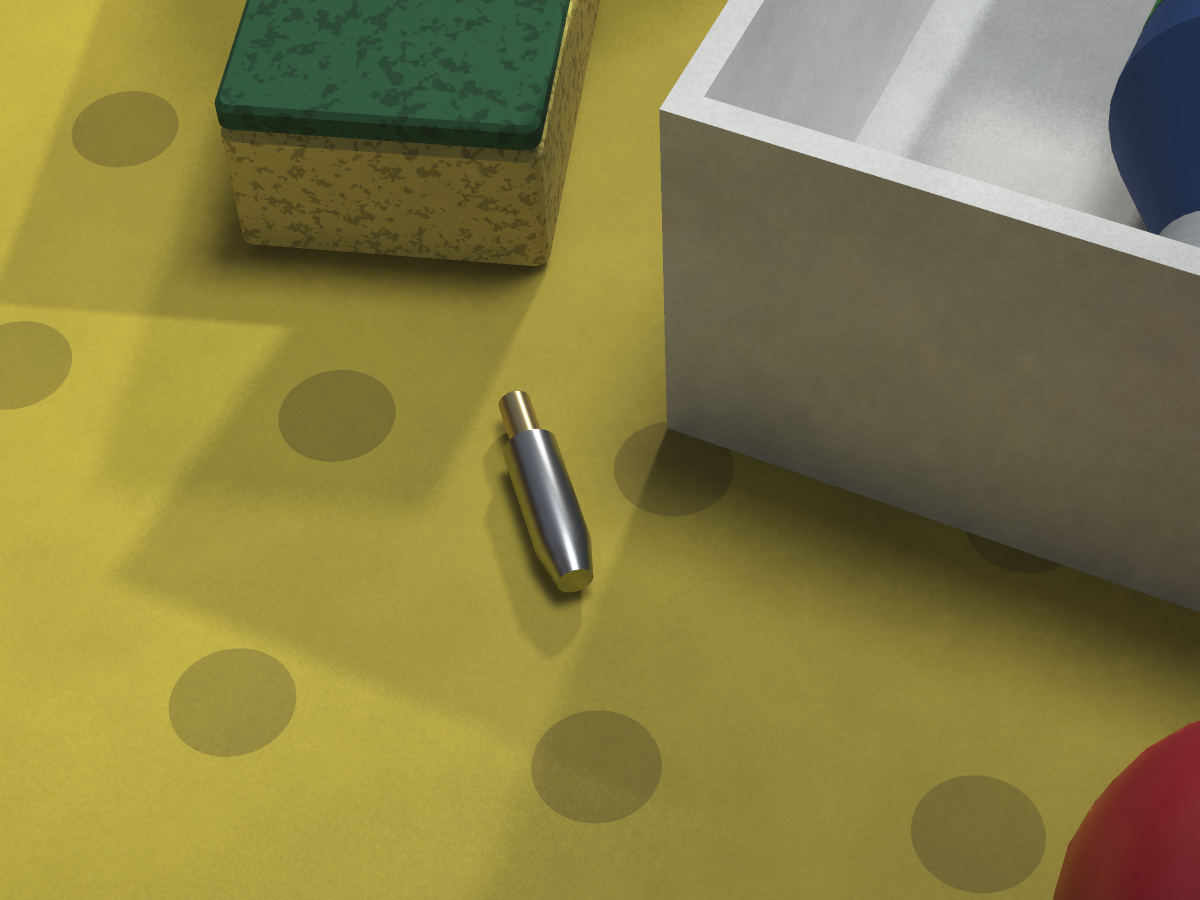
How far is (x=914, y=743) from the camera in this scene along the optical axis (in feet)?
1.298

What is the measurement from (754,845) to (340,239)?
13.9 cm

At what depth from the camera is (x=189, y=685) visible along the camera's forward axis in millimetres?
407

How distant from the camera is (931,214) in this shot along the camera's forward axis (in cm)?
36.7

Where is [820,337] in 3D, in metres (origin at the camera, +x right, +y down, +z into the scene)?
(0.034, -0.017, 0.399)

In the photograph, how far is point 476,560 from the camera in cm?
42.0

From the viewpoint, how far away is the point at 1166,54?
0.412m

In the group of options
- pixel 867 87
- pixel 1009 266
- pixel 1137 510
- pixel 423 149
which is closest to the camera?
pixel 1009 266

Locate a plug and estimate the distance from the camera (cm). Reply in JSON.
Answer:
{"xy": [546, 495], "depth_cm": 41.6}

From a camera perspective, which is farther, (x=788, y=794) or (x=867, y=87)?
(x=867, y=87)

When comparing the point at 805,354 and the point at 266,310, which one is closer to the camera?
the point at 805,354

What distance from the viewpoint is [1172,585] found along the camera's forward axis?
406 mm

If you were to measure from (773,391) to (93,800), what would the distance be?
0.125m

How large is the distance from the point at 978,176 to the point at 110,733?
18.3 cm

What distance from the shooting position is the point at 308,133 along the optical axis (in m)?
0.437

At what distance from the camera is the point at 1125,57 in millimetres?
481

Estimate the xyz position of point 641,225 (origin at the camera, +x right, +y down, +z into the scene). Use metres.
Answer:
(0.007, -0.040, 0.464)

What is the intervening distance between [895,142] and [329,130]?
105mm
